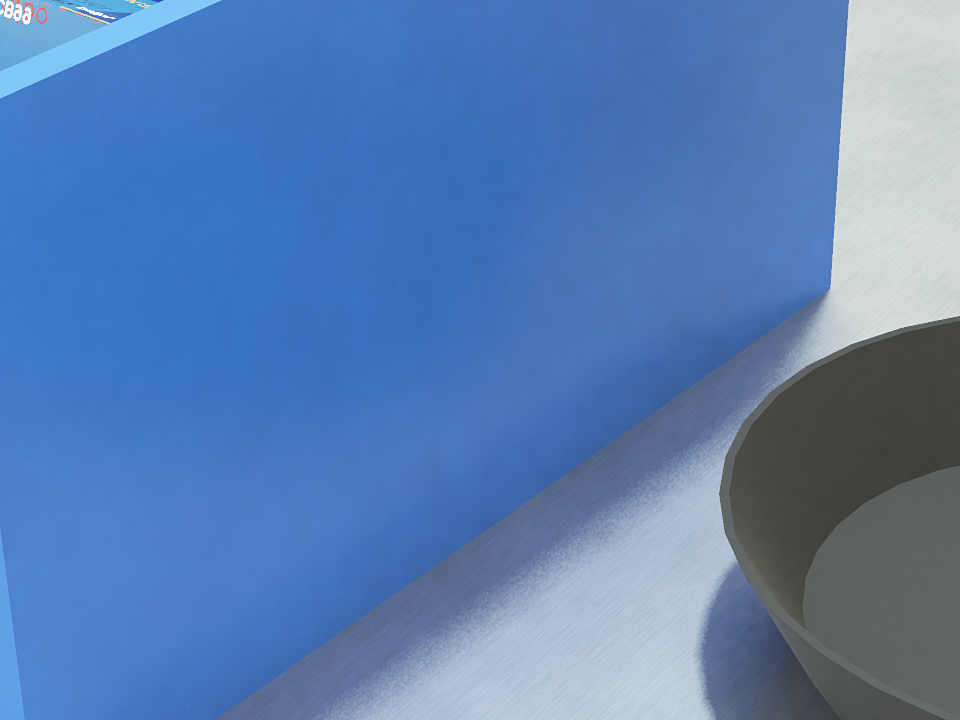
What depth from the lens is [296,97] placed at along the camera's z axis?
2.318 ft

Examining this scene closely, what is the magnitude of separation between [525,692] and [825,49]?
0.278 meters

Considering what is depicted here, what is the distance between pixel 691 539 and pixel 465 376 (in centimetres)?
9.6

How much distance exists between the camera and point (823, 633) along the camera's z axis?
0.794 m

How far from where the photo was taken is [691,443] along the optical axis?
35.23 inches

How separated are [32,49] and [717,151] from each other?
9.44 inches

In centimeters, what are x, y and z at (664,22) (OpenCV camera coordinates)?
(5.9, -10.8, 83.8)

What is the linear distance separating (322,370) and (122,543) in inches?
3.27

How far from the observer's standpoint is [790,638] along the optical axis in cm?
74.1

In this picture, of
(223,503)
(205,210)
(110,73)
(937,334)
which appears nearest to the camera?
(110,73)

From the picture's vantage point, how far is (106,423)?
688 mm

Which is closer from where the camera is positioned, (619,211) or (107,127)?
(107,127)

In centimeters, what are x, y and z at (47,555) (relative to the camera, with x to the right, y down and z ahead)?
(-11.4, 5.1, 68.7)

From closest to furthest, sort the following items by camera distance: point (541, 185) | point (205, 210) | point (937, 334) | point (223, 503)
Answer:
1. point (205, 210)
2. point (223, 503)
3. point (541, 185)
4. point (937, 334)

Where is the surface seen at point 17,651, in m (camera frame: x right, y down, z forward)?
(-0.122, 0.077, 0.690)

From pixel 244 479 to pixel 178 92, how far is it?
12.6 cm

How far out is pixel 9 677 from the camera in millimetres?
697

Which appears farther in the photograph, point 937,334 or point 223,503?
point 937,334

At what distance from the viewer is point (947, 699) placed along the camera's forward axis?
76.6cm

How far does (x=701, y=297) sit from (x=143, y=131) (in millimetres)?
300

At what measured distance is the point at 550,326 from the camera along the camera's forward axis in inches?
33.17

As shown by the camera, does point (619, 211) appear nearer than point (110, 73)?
No

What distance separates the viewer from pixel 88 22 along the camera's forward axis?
30.42 inches
